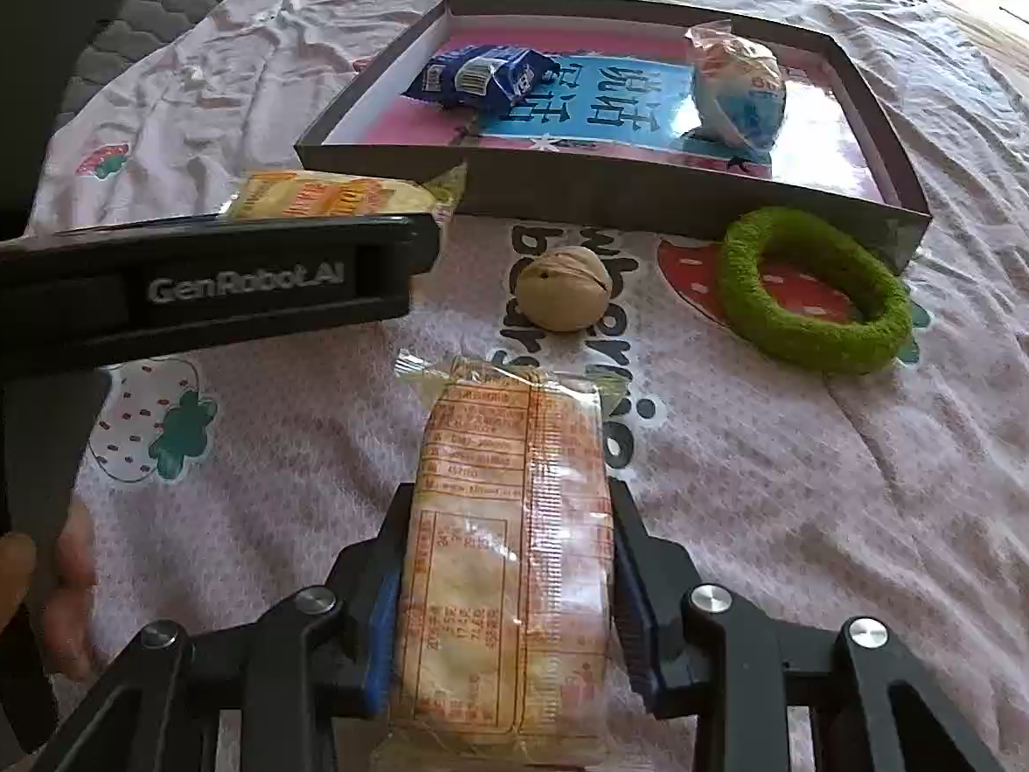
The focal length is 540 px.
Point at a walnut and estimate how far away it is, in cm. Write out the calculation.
Location: (565, 288)
Edge pixels: (517, 304), (611, 278)
Size in the image = sqrt((611 - 517)^2 + (304 - 278)^2) = 98 px
Real size ≈ 3.5 cm
Distance = focal length * real size / size in the image = 540 * 3.5 / 98 = 19.3 cm
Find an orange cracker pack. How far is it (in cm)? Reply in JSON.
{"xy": [511, 561], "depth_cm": 9.0}
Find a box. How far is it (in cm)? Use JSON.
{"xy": [608, 184], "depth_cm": 21.4}
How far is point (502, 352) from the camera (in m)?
0.19
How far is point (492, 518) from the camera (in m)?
0.10
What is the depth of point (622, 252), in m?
0.22
